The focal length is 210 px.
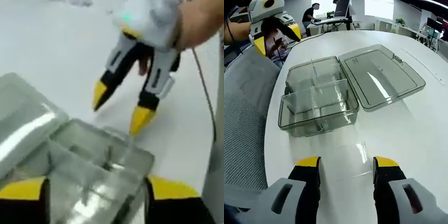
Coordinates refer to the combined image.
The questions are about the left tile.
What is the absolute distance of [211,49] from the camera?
71.8 cm

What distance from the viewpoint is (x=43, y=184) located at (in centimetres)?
10.3

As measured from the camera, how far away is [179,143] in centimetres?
33.2

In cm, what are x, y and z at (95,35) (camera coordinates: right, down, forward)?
(-5.1, -24.1, 64.9)

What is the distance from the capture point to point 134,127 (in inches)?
11.52

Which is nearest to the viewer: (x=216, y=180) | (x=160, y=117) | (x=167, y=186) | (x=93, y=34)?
(x=167, y=186)

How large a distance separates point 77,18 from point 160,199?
815mm

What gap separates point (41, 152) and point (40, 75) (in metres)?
0.244

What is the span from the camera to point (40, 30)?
0.638 metres

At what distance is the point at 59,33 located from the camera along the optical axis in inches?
24.62

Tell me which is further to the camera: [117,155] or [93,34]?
[93,34]

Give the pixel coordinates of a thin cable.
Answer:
(205, 89)

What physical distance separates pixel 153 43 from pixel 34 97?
176mm

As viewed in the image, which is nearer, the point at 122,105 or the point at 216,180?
the point at 216,180

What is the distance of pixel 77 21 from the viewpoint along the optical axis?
29.31 inches

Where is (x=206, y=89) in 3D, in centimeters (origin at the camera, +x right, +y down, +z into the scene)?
(22.6, -4.9, 47.6)

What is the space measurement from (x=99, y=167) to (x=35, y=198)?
12.8cm

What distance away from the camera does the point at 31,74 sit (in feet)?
1.404
